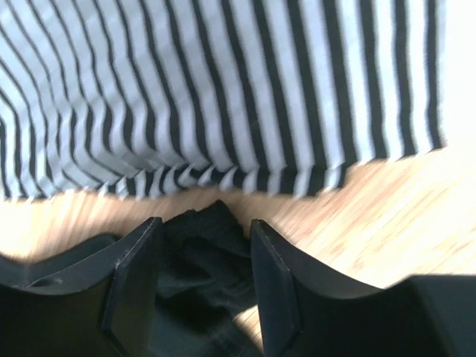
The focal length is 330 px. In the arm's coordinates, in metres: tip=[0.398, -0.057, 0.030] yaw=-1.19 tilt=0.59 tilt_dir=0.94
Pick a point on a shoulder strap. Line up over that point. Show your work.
Shoulder strap: at (197, 239)
Where the gripper would land: (210, 219)
Error right in the image ≈ -0.007 m
Error up in the image ≈ -0.012 m
Image right, in the arm's axes = (cos(yaw), sin(yaw)) = (cos(-1.19), sin(-1.19)) = (0.372, -0.928)
Image up, in the arm's axes = (-sin(yaw), cos(yaw)) = (0.928, 0.372)
Move = error right × image right + error up × image up = -0.007 × (0.372, -0.928) + (-0.012) × (0.928, 0.372) = (-0.014, 0.002) m
New position = tip + move = (0.398, -0.057) + (-0.014, 0.002) = (0.384, -0.055) m
Distance to move = √((-0.014)² + 0.002²) = 0.014 m
Lined up to begin with (within 0.02 m)? 0.014 < 0.02, so yes
